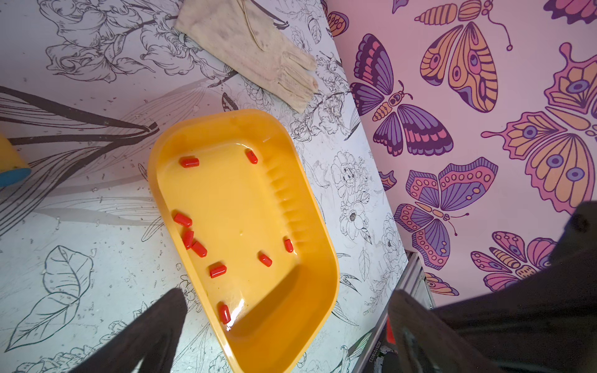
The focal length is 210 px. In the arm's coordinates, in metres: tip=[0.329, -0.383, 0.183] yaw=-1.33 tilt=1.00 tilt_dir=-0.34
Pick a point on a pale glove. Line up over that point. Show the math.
Pale glove: at (258, 48)
Going straight down, the gripper lands at: (183, 275)
Error right in the image ≈ 0.066 m
Error up in the image ≈ 0.324 m
Image right, in the arm's axes = (cos(yaw), sin(yaw)) = (cos(-1.33), sin(-1.33)) = (0.238, -0.971)
Image up, in the arm's axes = (-sin(yaw), cos(yaw)) = (0.971, 0.238)
Move = error right × image right + error up × image up = 0.066 × (0.238, -0.971) + 0.324 × (0.971, 0.238) = (0.330, 0.013) m
New position = tip + move = (0.329, -0.383) + (0.330, 0.013) = (0.659, -0.370) m
Distance to move = √(0.330² + 0.013²) = 0.330 m
Lined up before moving (within 0.02 m)? 0.330 ≥ 0.02, so no
